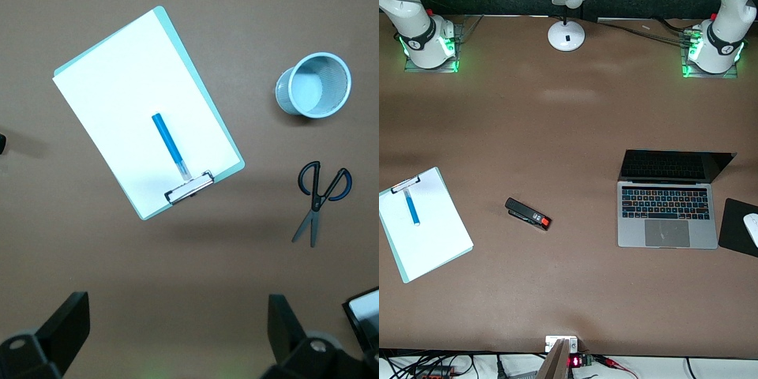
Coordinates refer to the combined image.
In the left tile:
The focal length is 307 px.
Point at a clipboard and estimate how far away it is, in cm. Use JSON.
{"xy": [121, 87], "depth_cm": 53.2}
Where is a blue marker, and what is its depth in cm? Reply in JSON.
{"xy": [169, 144], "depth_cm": 53.9}
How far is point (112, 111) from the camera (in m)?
0.54
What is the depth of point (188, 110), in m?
0.54
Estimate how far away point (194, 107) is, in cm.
53.6
